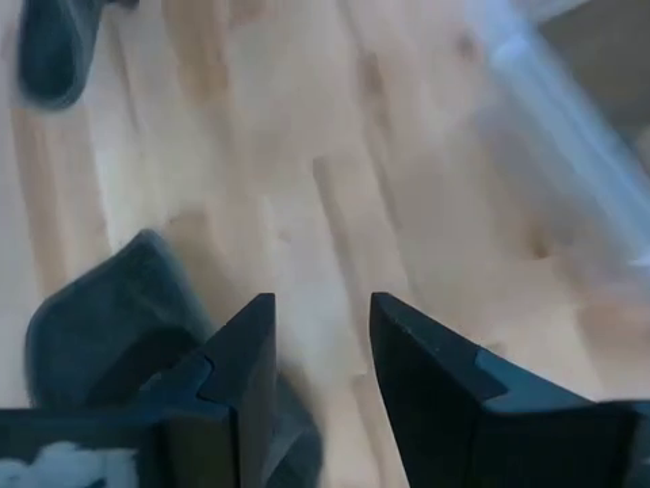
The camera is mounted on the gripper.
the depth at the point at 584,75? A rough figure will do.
30 centimetres.

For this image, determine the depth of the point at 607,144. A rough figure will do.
29 centimetres.

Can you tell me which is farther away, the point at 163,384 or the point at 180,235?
The point at 180,235.

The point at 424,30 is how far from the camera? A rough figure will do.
33 centimetres.

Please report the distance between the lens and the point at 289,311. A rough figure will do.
32 centimetres.

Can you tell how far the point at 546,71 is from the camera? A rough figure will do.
31 centimetres.

